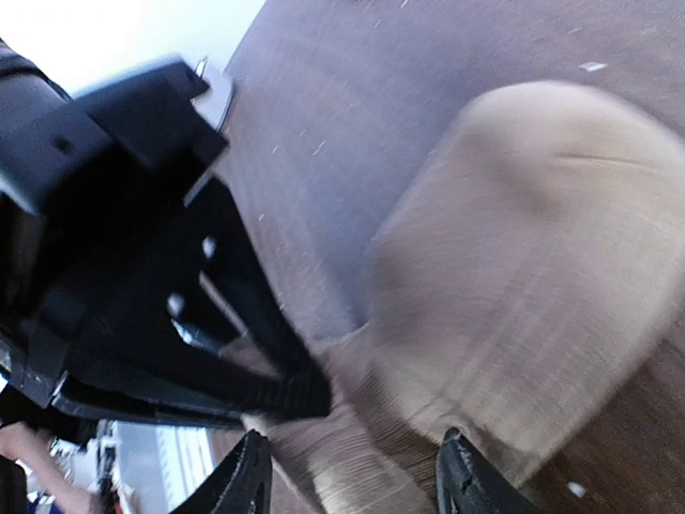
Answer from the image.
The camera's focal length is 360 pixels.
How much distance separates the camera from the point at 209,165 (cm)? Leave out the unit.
8.1
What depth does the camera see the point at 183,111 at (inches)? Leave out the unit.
2.8
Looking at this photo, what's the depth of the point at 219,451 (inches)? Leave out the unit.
8.0
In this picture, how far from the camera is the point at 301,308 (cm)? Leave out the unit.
16.7
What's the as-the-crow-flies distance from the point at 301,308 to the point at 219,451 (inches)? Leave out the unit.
4.9
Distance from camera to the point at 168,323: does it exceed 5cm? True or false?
true
